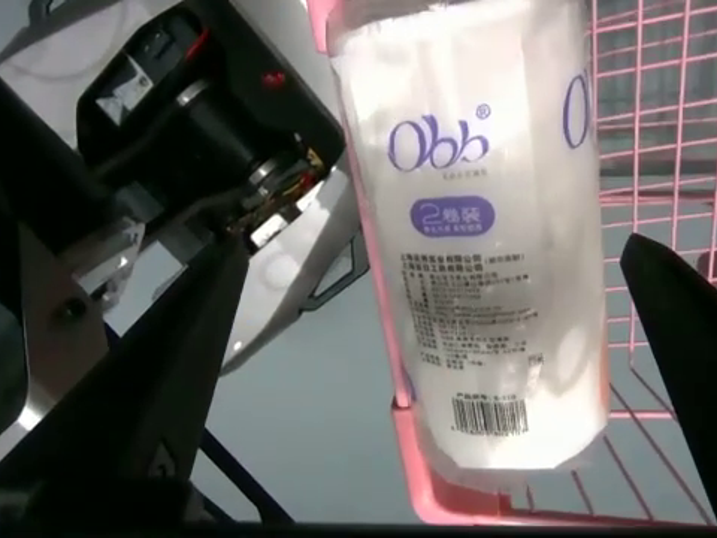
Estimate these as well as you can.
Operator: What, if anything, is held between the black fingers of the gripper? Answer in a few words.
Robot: Nothing visibly held
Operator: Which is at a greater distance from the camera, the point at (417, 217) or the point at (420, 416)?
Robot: the point at (420, 416)
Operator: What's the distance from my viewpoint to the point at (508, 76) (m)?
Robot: around 0.125 m
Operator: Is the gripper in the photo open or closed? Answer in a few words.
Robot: It is open
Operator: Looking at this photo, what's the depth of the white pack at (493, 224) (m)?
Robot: around 0.140 m
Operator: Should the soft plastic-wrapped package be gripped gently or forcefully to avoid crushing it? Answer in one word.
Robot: Gently
